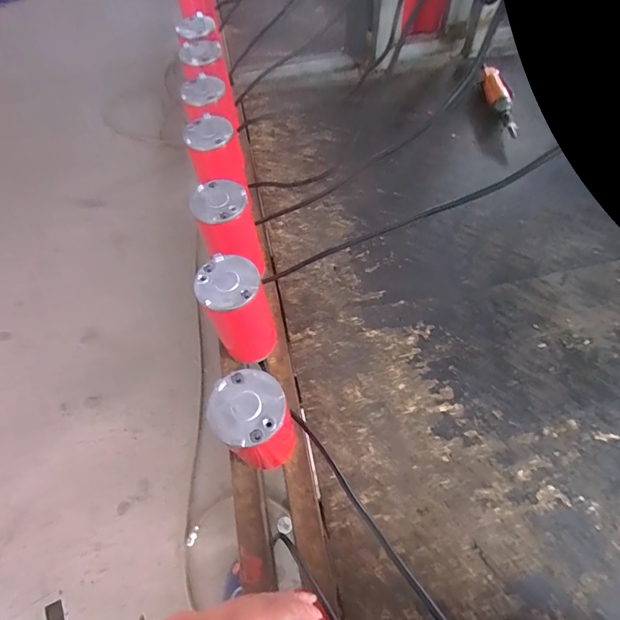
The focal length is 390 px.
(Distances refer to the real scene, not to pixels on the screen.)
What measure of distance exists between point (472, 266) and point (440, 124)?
39.9 cm

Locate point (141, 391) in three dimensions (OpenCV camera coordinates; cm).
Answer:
(-62.9, 30.6, 145.1)

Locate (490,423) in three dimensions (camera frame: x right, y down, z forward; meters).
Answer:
(0.244, 0.154, 0.525)

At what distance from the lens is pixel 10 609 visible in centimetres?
112.8

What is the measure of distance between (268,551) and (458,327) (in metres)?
0.405

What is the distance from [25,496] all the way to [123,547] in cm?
40.0

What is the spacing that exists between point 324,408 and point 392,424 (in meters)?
0.094

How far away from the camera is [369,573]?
0.446 metres

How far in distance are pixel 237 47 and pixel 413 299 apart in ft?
3.194

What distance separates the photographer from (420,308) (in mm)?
616

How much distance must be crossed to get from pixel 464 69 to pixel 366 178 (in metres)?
0.491

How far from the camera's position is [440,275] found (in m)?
0.644

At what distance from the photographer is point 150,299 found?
5.824 ft

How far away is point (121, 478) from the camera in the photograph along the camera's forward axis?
4.237 feet

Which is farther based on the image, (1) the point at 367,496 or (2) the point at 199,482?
(2) the point at 199,482

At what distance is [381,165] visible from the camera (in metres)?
0.770

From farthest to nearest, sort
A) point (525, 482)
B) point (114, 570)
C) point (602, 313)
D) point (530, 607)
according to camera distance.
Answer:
1. point (114, 570)
2. point (602, 313)
3. point (525, 482)
4. point (530, 607)

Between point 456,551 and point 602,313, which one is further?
point 602,313

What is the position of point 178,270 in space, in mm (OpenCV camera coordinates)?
(-583, -173, 1723)

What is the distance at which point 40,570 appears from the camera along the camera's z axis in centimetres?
117.6

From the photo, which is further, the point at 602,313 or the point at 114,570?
the point at 114,570

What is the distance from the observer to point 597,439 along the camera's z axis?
1.669ft

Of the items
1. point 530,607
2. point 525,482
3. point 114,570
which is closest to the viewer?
point 530,607
